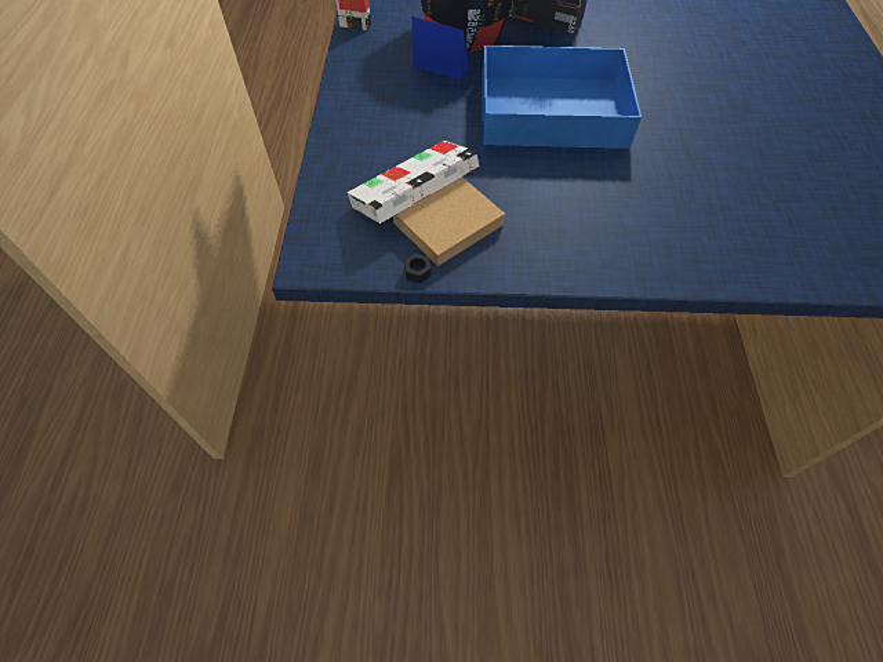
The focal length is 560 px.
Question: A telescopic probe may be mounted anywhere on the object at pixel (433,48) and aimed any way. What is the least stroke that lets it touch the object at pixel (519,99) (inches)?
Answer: 1.1

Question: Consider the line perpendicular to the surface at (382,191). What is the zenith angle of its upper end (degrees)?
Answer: 21

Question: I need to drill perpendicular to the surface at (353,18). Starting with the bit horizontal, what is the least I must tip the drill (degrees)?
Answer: 0

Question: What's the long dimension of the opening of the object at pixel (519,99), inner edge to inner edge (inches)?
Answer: 8.6

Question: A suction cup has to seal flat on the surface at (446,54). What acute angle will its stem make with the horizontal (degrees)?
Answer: 0

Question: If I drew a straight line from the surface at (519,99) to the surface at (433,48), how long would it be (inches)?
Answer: 6.5

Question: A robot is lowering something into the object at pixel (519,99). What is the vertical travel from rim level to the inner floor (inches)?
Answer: 2.1

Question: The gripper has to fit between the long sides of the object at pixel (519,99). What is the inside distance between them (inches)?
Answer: 6.5

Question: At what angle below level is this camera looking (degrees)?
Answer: 58

